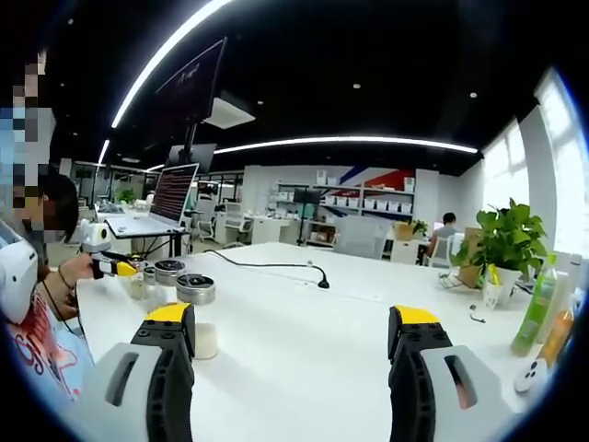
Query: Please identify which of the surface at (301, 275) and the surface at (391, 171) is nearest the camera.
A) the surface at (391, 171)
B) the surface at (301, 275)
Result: B
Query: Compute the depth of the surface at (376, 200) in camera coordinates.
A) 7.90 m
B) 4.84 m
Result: B
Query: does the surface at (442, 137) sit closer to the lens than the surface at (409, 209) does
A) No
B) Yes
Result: B
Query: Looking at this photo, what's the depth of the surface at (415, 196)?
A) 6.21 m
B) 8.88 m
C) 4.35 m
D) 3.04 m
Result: C
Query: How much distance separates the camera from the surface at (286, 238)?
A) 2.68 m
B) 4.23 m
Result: B
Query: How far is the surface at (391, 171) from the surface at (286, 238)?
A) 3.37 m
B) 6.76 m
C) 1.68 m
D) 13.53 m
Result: A
